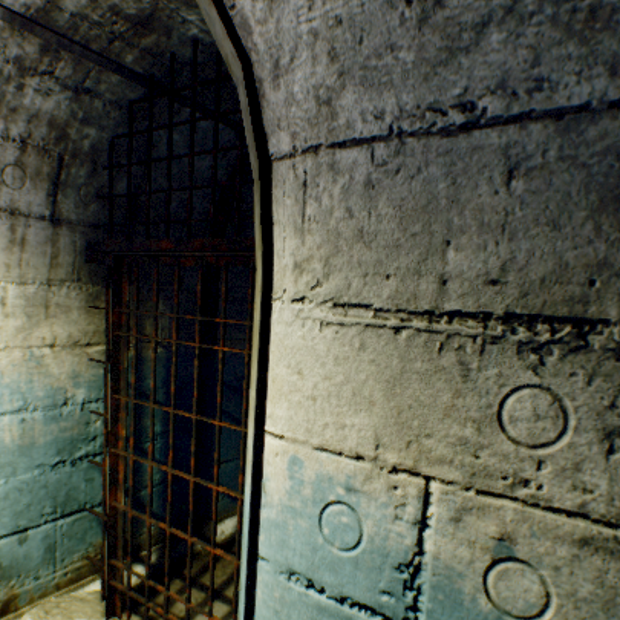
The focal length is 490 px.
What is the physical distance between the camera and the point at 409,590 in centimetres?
98

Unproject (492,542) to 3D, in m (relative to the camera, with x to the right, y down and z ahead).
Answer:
(0.34, 0.44, 0.90)

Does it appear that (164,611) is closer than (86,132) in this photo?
Yes

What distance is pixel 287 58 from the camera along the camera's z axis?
3.67 ft

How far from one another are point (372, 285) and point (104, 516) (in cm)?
246

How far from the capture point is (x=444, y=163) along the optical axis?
0.96m

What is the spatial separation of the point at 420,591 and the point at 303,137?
3.29ft

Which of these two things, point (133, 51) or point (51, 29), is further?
point (133, 51)

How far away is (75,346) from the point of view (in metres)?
2.70

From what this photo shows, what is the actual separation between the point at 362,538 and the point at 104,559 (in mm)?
2331

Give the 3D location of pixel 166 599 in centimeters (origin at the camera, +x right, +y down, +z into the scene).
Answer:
(-73, 147, 232)

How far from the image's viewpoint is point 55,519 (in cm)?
262

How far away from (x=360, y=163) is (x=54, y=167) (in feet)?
6.72

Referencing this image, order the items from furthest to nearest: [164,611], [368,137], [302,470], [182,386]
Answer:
[182,386] > [164,611] > [302,470] > [368,137]

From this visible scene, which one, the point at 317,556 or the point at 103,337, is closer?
the point at 317,556

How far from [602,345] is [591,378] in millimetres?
58

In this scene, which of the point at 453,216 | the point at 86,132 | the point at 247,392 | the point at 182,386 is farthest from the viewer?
the point at 182,386

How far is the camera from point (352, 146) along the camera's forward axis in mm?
1066

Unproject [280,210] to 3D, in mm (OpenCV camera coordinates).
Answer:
(-72, -228, 1187)

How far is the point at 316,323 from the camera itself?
3.68 ft

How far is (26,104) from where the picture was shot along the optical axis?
228 centimetres

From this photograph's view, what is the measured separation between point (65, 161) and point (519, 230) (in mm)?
2381

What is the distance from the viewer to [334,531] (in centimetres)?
108
